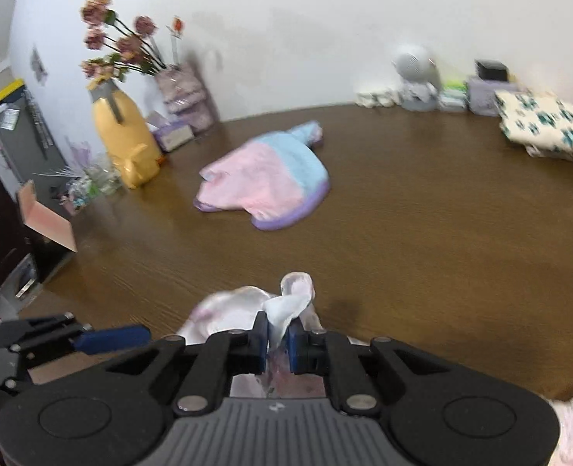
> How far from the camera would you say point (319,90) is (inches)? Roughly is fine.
about 26 in
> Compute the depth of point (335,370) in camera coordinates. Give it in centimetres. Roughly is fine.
about 7 cm
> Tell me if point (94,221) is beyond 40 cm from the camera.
yes
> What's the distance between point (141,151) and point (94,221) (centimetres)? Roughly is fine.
about 20 cm
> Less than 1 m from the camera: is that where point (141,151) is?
yes
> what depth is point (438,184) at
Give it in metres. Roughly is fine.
about 0.30 m
